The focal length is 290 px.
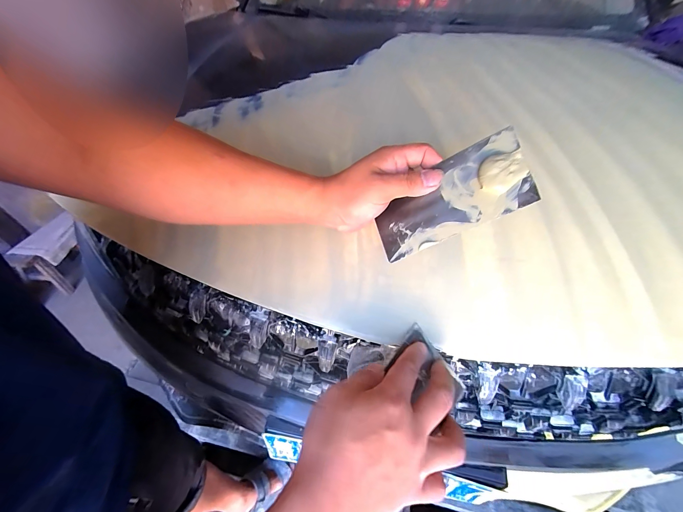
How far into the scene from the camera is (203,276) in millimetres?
339

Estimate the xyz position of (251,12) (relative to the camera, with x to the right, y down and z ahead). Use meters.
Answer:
(-0.333, -0.900, 1.060)

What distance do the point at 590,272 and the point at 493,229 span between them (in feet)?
0.344

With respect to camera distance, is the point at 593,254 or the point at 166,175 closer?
the point at 166,175

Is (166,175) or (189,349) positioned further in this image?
(189,349)

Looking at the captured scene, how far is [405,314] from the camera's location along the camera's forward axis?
0.295 m

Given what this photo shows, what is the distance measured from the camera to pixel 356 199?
10.38 inches

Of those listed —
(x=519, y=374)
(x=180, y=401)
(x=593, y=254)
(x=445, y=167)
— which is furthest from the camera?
(x=180, y=401)

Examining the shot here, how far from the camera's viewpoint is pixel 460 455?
214 mm

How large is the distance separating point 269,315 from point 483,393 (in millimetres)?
291

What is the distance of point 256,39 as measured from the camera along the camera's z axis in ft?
3.671

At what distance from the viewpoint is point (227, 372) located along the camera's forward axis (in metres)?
0.567

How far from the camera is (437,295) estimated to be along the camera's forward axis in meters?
0.296

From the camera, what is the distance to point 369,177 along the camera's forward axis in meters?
0.259

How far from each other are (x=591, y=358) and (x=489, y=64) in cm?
54.5

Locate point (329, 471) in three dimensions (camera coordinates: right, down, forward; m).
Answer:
(-0.007, 0.130, 0.173)

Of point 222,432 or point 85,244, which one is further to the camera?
point 222,432

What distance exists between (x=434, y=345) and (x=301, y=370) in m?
0.249

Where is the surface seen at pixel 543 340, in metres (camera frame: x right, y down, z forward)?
(0.196, 0.082, 0.278)

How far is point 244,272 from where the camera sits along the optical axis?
33.3cm

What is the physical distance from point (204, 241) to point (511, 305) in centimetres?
35.4

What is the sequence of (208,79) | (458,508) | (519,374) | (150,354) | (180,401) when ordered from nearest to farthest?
1. (519,374)
2. (150,354)
3. (180,401)
4. (458,508)
5. (208,79)

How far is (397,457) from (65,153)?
32.7 cm
